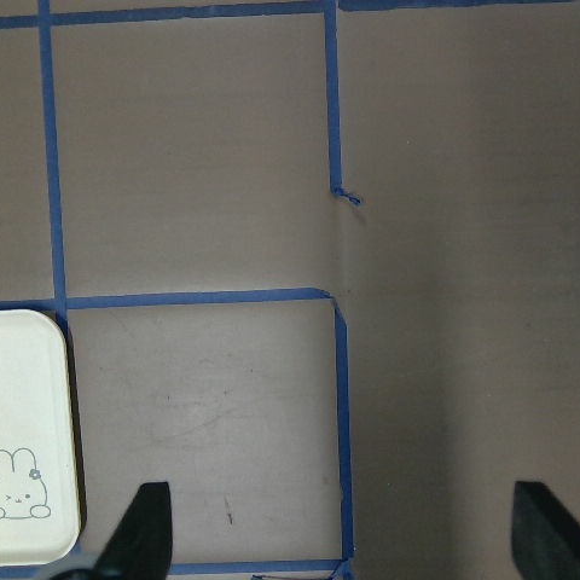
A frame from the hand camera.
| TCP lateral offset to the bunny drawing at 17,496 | 10.5 inches left |
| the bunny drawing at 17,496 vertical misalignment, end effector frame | 6.2 inches down |
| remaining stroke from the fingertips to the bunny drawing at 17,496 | 12.3 inches |
